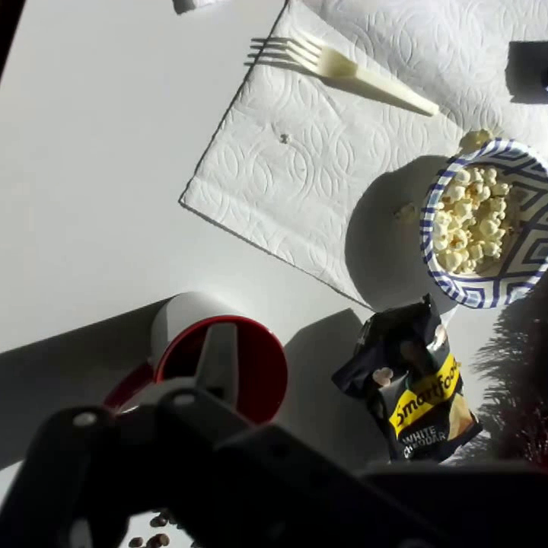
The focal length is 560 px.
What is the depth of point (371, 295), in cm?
51.1
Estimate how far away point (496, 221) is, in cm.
52.0
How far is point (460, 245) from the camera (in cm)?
50.8
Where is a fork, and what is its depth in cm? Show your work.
Position in the image: (355, 75)
Endpoints: (285, 40), (429, 116)
Apparent size = sqrt((429 - 285)**2 + (116 - 40)**2) = 163 px
Actual size ~ 14.3 cm
Depth = focal length * actual size / apparent size = 560 * 14.3 / 163 = 49.1 cm
